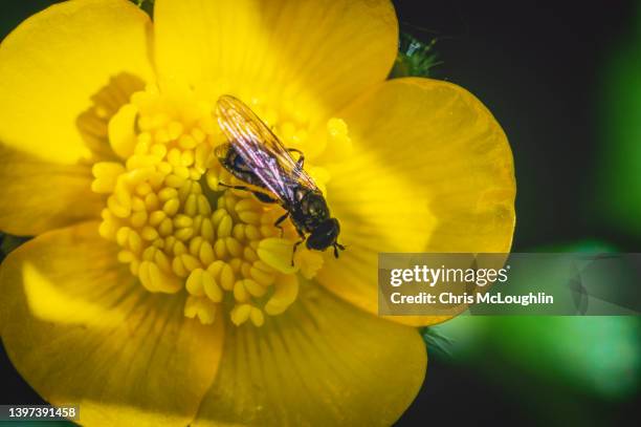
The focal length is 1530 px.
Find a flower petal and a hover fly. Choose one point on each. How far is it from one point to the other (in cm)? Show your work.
Flower petal: at (418, 183), depth ~ 6.9 cm
Hover fly: at (273, 174), depth ~ 6.7 cm
Gap across the image ~ 0.6 cm
Depth gap = 6.9 - 6.7 = 0.2 cm
Distance = sqrt(gap across the image**2 + depth gap**2) = sqrt(0.6**2 + 0.2**2) = 0.6 cm
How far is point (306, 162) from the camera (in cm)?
6.8
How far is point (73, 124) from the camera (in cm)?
6.8
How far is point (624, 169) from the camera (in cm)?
7.9
